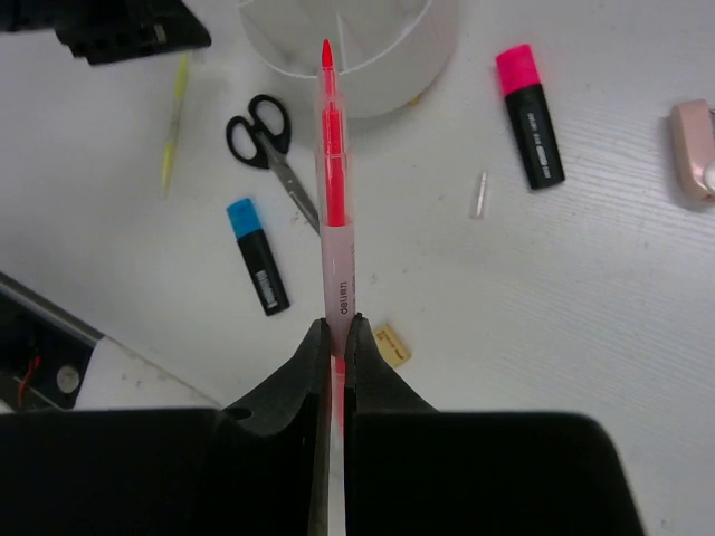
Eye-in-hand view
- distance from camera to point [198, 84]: 43.2 cm
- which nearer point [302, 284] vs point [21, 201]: point [302, 284]
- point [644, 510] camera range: 28.8 cm
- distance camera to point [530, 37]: 33.1 cm
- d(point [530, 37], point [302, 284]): 26.5 cm
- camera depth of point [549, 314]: 31.5 cm
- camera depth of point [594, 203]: 31.0 cm
